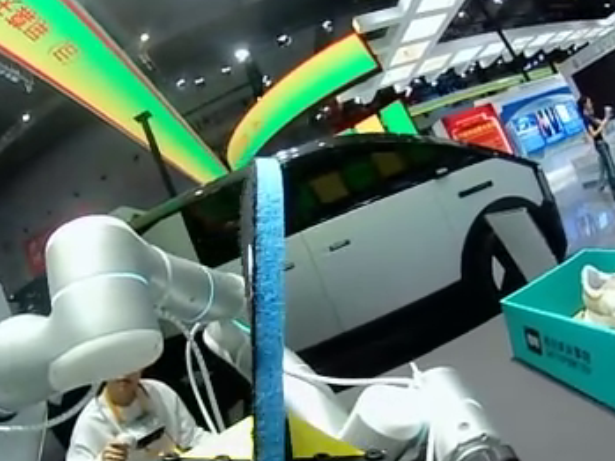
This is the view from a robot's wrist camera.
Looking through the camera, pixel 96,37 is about 4.30 m away.
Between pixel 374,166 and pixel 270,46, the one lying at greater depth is pixel 270,46.
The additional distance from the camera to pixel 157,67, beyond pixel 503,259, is 2.79 m.
